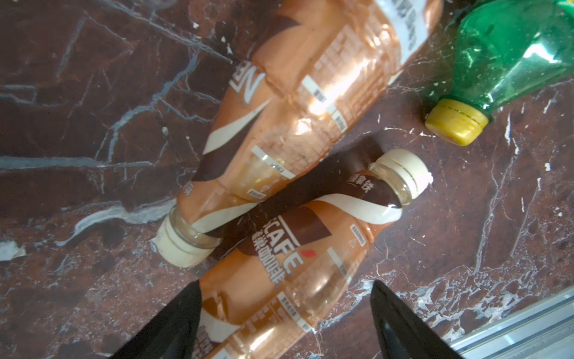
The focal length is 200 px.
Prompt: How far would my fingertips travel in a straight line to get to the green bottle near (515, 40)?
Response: 170 millimetres.

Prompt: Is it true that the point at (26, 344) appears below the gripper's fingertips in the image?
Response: Yes.

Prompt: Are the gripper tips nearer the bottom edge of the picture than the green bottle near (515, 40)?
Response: Yes.

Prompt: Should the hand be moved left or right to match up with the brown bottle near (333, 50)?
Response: Right.

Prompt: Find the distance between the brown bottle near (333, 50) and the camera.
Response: 69 millimetres.

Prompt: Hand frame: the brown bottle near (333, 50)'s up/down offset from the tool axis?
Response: 94 millimetres up.

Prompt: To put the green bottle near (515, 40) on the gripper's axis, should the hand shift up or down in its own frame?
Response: Up.

